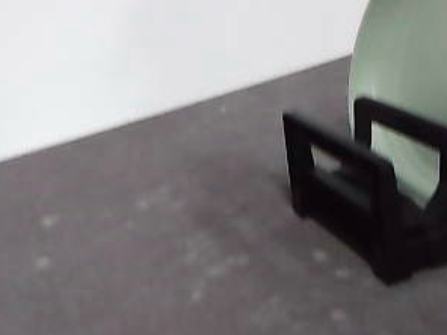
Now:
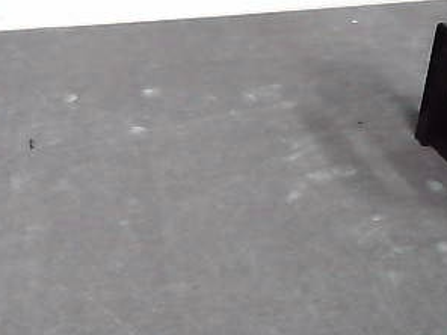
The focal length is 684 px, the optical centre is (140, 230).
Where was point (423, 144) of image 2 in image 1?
[302, 216]
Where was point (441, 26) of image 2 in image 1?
[286, 116]
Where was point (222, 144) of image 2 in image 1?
[124, 258]
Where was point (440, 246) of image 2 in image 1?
[333, 314]
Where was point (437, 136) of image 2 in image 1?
[311, 207]
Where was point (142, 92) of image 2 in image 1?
[42, 223]
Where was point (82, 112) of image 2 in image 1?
out of view
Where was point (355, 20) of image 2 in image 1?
[224, 108]
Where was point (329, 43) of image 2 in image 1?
[204, 135]
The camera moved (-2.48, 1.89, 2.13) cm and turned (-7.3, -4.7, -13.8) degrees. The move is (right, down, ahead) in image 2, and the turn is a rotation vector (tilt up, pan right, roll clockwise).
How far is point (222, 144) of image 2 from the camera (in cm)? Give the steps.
Match in image 1: (124, 258)
Lens distortion: small
Without the rotation = (124, 258) rotated by (7.3, 4.7, 13.8) degrees = (184, 174)
Shift in x = 184 - 222 = -38 px
Pixels from centre = 184 - 140 = 44 px
Depth = (focal length * move right - pixels from centre * move ahead) / shift = (684 * (-2.48) - 44 * 2.13) / (-38) = (-1696.32 - 93.72) / (-38) = -1790.04 / (-38) = 47.1 cm
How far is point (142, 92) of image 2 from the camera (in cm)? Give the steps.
Match in image 1: (42, 223)
Lens distortion: small
Without the rotation = (42, 223) rotated by (7.3, 4.7, 13.8) degrees = (112, 120)
Shift in x = 112 - 142 = -30 px
Pixels from centre = 112 - 140 = -28 px
Depth = (focal length * move right - pixels from centre * move ahead) / shift = (684 * (-2.48) - (-28) * 2.13) / (-30) = (-1696.32 - (-59.64)) / (-30) = -1636.68 / (-30) = 54.6 cm
